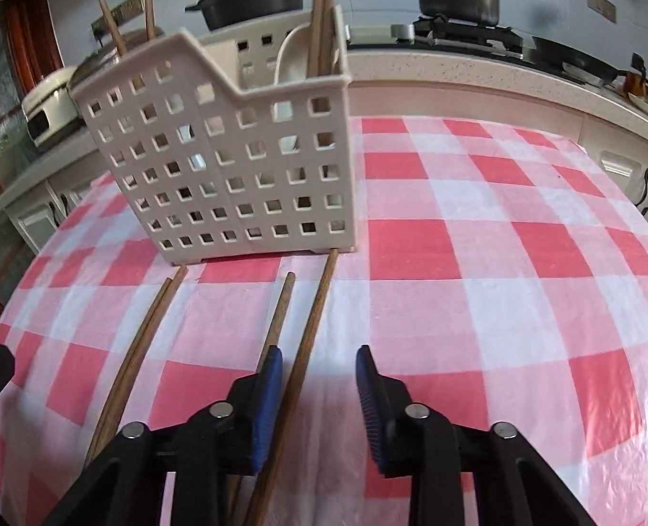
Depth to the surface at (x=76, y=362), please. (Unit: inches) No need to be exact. 6
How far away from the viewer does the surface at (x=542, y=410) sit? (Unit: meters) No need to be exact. 0.10
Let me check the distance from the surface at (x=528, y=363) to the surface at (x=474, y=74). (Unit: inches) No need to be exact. 14
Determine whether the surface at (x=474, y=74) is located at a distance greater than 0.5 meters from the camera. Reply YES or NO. NO
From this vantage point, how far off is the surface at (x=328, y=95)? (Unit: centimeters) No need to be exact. 11
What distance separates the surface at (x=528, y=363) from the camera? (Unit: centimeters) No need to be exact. 12
